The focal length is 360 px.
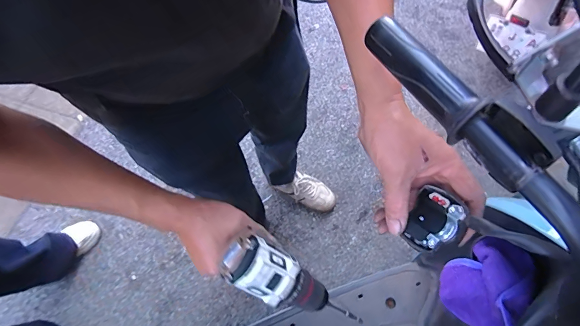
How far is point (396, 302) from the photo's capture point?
0.855m

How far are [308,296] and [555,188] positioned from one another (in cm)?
31.6

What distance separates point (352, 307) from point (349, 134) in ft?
2.344

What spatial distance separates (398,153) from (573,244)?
14.1cm

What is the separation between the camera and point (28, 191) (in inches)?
15.70

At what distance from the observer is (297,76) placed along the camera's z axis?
0.693 m

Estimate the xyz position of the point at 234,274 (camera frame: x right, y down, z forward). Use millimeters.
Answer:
(-57, 119, 396)

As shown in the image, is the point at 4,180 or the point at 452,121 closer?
the point at 452,121

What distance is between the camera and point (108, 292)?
50.09 inches

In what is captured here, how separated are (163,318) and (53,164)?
97.4cm

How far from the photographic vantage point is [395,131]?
0.310 metres

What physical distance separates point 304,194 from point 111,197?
86.7 centimetres

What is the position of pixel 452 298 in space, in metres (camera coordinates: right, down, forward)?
(0.232, 0.192, 0.484)

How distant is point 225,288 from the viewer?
122.6 cm

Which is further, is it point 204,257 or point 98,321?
point 98,321

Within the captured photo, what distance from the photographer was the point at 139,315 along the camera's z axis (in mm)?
1237

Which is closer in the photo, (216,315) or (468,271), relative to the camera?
(468,271)

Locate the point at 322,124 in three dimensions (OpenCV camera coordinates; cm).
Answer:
(13.8, -15.5, 142.2)

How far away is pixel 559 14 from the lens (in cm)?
118.2

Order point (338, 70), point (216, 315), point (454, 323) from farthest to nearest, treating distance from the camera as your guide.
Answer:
point (338, 70) > point (216, 315) > point (454, 323)

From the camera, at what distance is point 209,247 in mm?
448

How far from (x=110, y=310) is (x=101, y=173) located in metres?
1.008

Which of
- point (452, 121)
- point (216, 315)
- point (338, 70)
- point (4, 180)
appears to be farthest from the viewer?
point (338, 70)
